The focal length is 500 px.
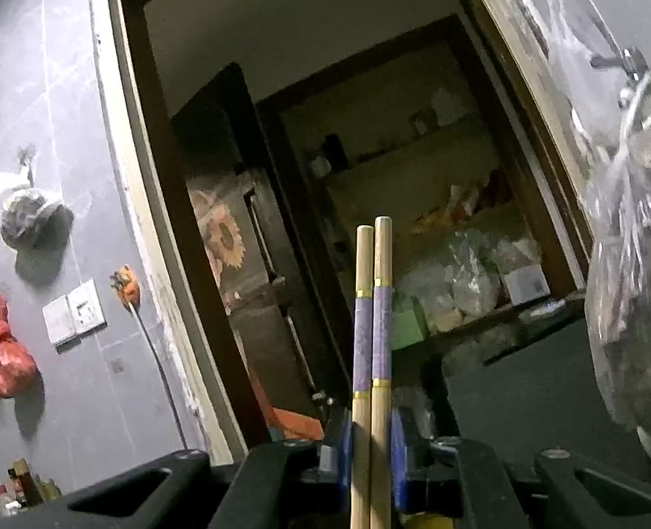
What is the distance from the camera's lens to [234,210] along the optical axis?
1.70 meters

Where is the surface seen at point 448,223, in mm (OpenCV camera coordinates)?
(478, -164, 1916)

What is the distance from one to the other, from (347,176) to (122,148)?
50.41 inches

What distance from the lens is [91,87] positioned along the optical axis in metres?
0.92

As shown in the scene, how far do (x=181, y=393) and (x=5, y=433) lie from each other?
1.957 feet

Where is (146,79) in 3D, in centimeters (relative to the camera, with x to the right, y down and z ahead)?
(-39.4, -40.4, 98.9)

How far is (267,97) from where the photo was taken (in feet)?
6.95

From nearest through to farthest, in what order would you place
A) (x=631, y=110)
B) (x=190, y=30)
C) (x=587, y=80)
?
(x=631, y=110), (x=587, y=80), (x=190, y=30)

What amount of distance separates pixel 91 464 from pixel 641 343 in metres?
1.00

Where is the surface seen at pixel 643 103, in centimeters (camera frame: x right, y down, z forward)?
(34.4, -18.7, 45.1)

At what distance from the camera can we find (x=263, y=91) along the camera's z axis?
6.906 feet

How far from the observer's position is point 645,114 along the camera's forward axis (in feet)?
1.47

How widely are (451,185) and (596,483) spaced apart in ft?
6.37

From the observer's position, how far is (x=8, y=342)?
0.95m

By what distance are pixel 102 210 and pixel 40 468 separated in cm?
61.6

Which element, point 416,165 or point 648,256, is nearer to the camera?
point 648,256

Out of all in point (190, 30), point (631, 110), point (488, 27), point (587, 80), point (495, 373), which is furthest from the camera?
point (190, 30)

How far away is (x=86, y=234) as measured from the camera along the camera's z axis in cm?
90.3

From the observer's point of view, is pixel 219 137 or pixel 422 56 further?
pixel 422 56

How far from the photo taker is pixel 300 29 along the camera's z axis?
1.83 metres

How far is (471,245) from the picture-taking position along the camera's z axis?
1909 millimetres

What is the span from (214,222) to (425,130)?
914 mm

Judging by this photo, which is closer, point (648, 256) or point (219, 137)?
point (648, 256)
